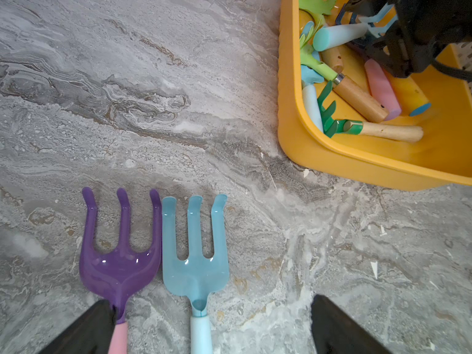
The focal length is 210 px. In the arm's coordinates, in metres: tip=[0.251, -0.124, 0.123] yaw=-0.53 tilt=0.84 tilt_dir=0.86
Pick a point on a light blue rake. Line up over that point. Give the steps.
Light blue rake: pixel (195, 271)
Going straight down, the gripper lands at: (189, 287)
Offset right in the picture ≈ 0.006 m
Offset up in the picture ≈ 0.013 m
Picture right, in the arm's axes = (cos(yaw), sin(yaw)) = (cos(-0.53), sin(-0.53)) = (0.863, -0.506)
Picture up, in the arm's axes = (-sin(yaw), cos(yaw)) = (0.506, 0.863)
Move = offset right × picture right + offset up × picture up = 0.006 × (0.863, -0.506) + 0.013 × (0.506, 0.863) = (0.012, 0.008) m
Goal = tip + move = (0.251, -0.124) + (0.012, 0.008) = (0.263, -0.116) m
Distance to move = √(0.012² + 0.008²) = 0.014 m
Lined up already (within 0.02 m)? 0.014 < 0.02, so yes
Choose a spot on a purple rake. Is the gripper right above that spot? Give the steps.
Purple rake: pixel (119, 271)
Going straight down, the gripper lands at: (189, 287)
Offset right in the picture ≈ -0.061 m
Offset up in the picture ≈ 0.014 m
Picture right, in the arm's axes = (cos(yaw), sin(yaw)) = (cos(-0.53), sin(-0.53)) = (0.863, -0.506)
Picture up, in the arm's axes = (-sin(yaw), cos(yaw)) = (0.506, 0.863)
Move = offset right × picture right + offset up × picture up = -0.061 × (0.863, -0.506) + 0.014 × (0.506, 0.863) = (-0.046, 0.043) m
Goal = tip + move = (0.251, -0.124) + (-0.046, 0.043) = (0.205, -0.081) m
Distance to move = √((-0.046)² + 0.043²) = 0.063 m
Lined up (within 0.02 m)? 0.063 ≥ 0.02, so no
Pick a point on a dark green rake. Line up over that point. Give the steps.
Dark green rake: pixel (328, 111)
Going straight down, the gripper lands at: (189, 287)
Offset right in the picture ≈ 0.179 m
Offset up in the picture ≈ 0.200 m
Picture right, in the arm's axes = (cos(yaw), sin(yaw)) = (cos(-0.53), sin(-0.53)) = (0.863, -0.506)
Picture up, in the arm's axes = (-sin(yaw), cos(yaw)) = (0.506, 0.863)
Move = offset right × picture right + offset up × picture up = 0.179 × (0.863, -0.506) + 0.200 × (0.506, 0.863) = (0.256, 0.082) m
Goal = tip + move = (0.251, -0.124) + (0.256, 0.082) = (0.507, -0.042) m
Distance to move = √(0.256² + 0.082²) = 0.269 m
Lined up already (within 0.02 m)? 0.269 ≥ 0.02, so no
